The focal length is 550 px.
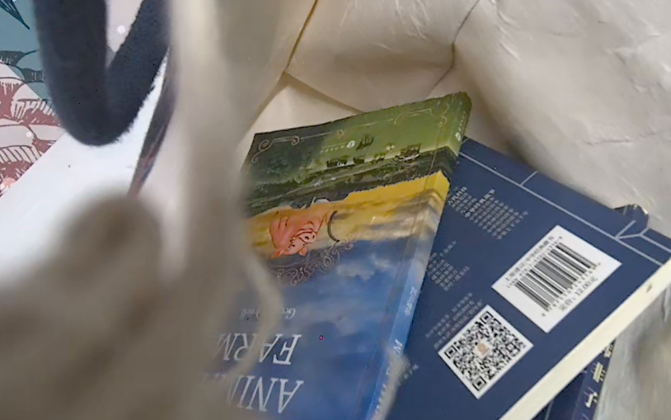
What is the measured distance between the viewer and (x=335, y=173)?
292mm

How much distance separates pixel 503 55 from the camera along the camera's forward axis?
9.36 inches

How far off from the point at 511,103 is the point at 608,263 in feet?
0.271

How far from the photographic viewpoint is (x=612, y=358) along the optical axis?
0.616ft

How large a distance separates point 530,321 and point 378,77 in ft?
0.575

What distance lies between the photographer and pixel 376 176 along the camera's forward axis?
27.3 centimetres

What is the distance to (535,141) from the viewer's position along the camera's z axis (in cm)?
23.9

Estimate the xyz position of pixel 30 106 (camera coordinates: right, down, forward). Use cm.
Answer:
(-31.8, -10.0, 57.0)

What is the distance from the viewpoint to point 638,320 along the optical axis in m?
0.189

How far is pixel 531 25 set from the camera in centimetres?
22.1

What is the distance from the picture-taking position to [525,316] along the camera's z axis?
0.636ft

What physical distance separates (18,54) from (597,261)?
56.7 cm

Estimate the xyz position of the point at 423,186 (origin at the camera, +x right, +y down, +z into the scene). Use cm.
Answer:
(3.9, -1.0, 25.1)

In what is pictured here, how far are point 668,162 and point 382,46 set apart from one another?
0.504 feet

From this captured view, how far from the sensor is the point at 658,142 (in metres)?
0.197

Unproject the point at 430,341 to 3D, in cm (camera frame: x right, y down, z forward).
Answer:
(3.5, 4.6, 20.7)
